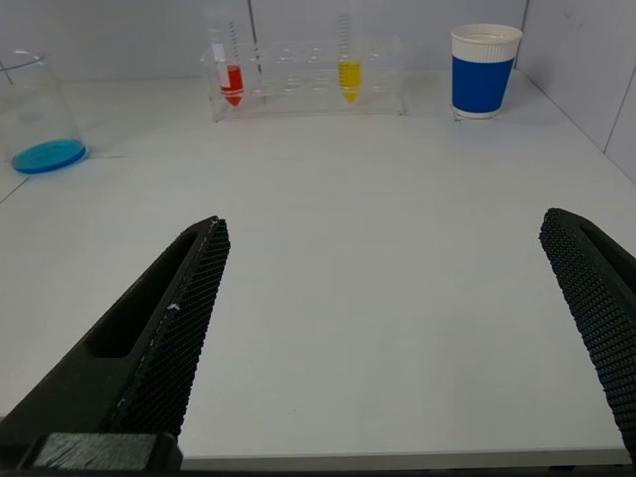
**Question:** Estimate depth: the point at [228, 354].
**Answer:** 267 mm

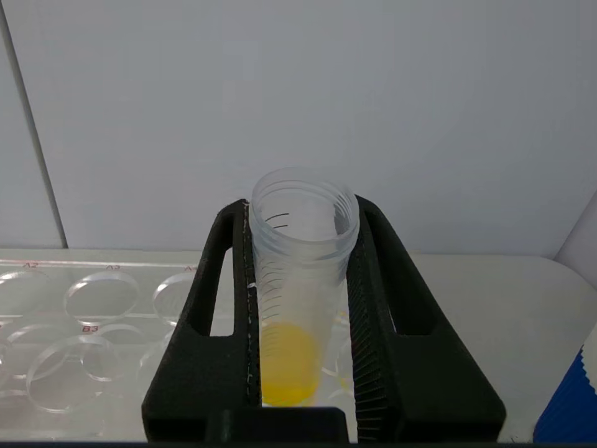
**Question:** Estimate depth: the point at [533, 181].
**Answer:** 318 mm

